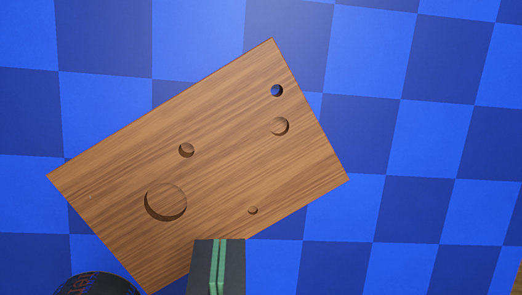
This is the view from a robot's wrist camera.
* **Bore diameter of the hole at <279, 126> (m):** 0.010 meters
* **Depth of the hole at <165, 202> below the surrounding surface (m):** 0.007 meters
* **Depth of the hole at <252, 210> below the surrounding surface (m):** 0.003 meters
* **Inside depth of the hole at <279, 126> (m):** 0.007 meters
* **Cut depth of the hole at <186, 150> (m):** 0.010 meters
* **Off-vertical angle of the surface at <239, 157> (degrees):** 90 deg
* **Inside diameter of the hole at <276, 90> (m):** 0.006 meters
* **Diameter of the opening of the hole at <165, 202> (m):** 0.022 meters
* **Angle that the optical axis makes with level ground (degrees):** 74 deg
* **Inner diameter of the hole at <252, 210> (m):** 0.005 meters
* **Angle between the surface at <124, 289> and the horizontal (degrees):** 90 deg
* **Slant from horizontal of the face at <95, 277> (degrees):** 90 deg
